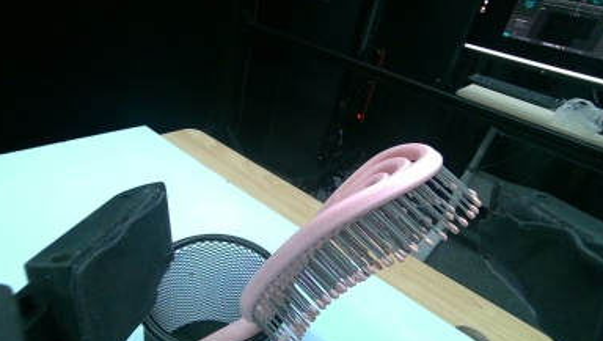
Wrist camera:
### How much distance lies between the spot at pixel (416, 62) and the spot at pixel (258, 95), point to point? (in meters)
0.76

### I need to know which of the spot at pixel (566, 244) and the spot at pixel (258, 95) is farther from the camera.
spot at pixel (258, 95)

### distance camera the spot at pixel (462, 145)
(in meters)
1.58

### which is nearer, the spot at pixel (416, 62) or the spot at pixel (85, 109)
spot at pixel (85, 109)

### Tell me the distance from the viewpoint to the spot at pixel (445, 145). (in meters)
1.63

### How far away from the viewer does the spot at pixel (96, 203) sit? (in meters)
0.38

